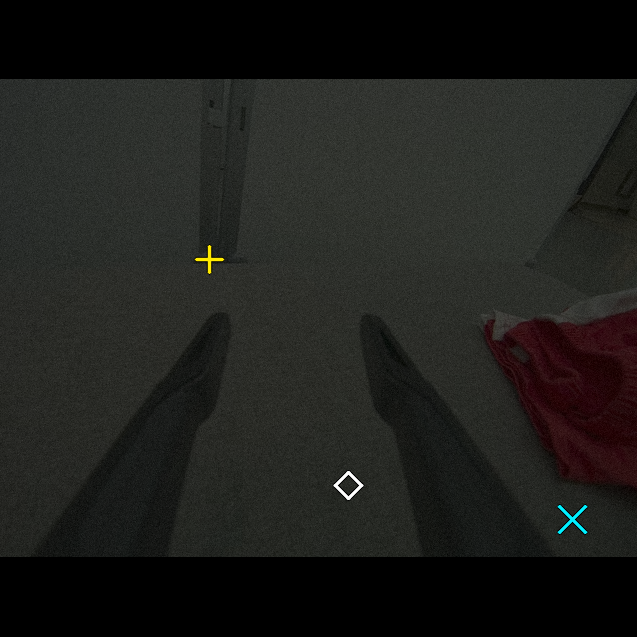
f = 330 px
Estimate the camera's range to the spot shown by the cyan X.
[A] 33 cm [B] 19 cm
[B] 19 cm
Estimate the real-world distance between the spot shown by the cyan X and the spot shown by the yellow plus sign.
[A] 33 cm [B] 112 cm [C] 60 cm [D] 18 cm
[C] 60 cm
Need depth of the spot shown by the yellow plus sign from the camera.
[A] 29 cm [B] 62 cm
[B] 62 cm
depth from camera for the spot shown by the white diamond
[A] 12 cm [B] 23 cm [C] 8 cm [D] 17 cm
[D] 17 cm
